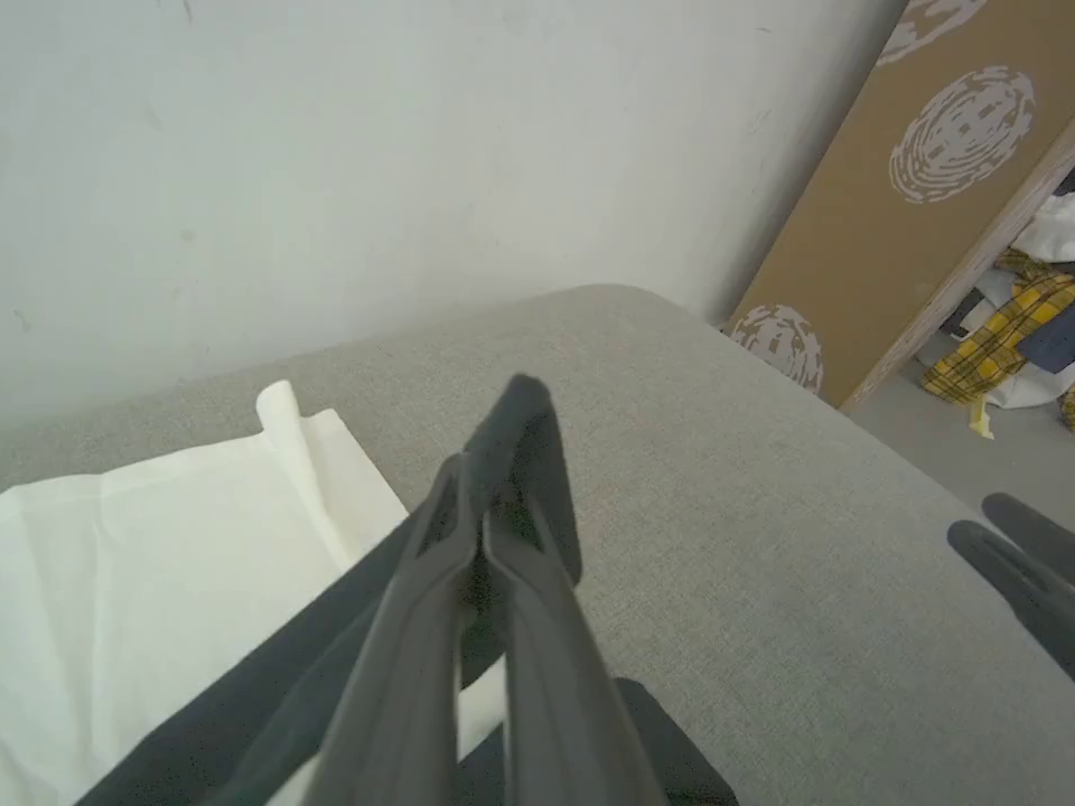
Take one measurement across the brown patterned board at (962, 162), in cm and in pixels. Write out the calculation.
Real span ≈ 28.2 cm
Opposite edges: (865, 83), (1027, 216)
Span in the image = √((1027 - 865)² + (216 - 83)²) = 210 px
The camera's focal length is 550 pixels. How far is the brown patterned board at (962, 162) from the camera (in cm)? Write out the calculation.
Distance from the camera = focal length × real span / span in the image = 550 × 28.2 / 210 = 73.9 cm
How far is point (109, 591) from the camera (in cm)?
23.8
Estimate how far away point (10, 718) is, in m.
0.195
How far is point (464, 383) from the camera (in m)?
0.398
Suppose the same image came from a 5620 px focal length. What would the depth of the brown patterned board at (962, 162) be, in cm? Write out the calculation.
Distance from the camera = focal length × real span / span in the image = 5620 × 28.2 / 210 = 754.7 cm
